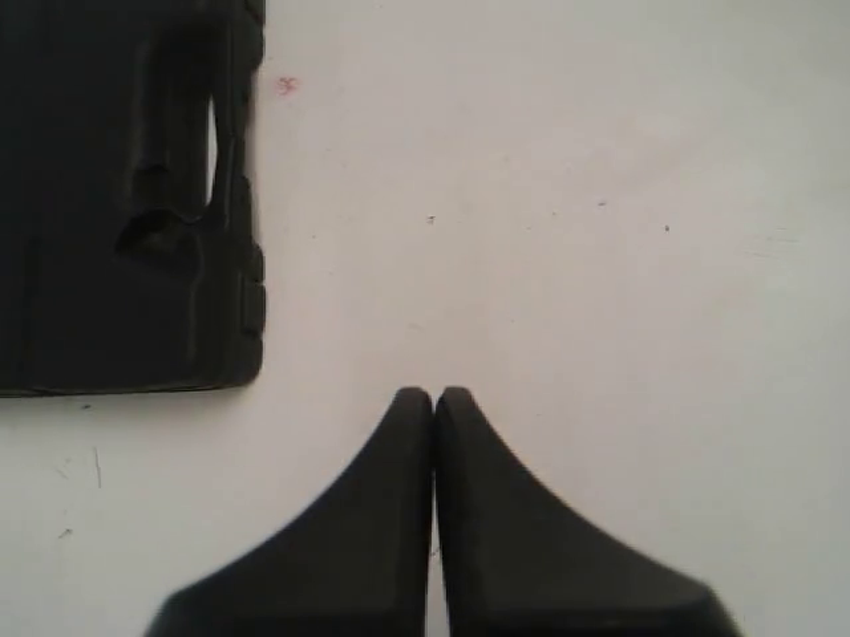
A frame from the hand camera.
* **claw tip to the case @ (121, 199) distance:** 290 millimetres
